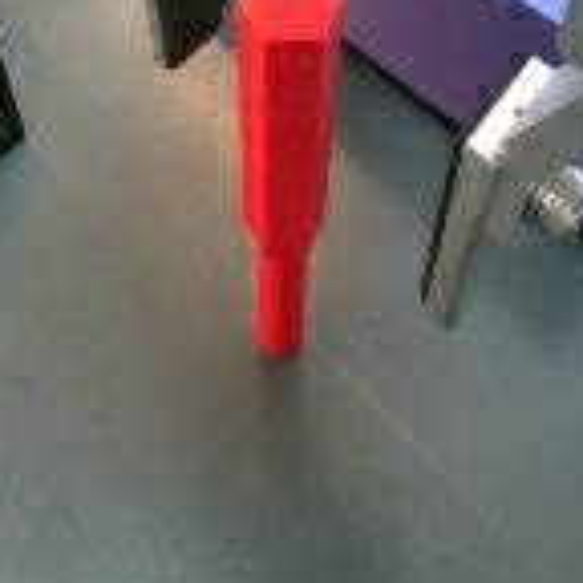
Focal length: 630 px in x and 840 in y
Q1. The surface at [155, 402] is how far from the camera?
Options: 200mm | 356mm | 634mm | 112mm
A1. 200mm

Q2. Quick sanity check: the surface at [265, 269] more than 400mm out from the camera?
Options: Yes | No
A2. No

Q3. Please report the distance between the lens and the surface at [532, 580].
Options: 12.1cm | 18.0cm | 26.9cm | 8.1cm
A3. 18.0cm

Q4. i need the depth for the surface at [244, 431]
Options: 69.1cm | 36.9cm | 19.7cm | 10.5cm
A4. 19.7cm

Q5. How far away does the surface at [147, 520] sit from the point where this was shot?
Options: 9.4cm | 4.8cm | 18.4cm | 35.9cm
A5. 18.4cm

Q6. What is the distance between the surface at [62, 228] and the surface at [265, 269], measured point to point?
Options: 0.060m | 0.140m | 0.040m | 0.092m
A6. 0.092m

